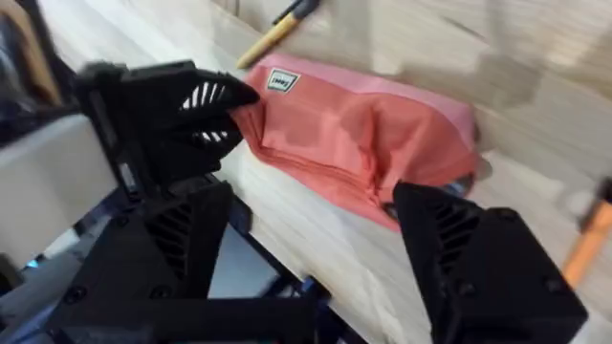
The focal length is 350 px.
1. Find the distance between the pouch near 363,135 and the spot at 249,102.
About 4.3in
2. the depth at the spot at 344,227?
About 16.5in
3. What's the distance to the pouch near 363,135 from the camera position?
About 9.4in
4. Of the spot at 62,324 and the spot at 354,327, which is a longer way from the camera?
The spot at 354,327
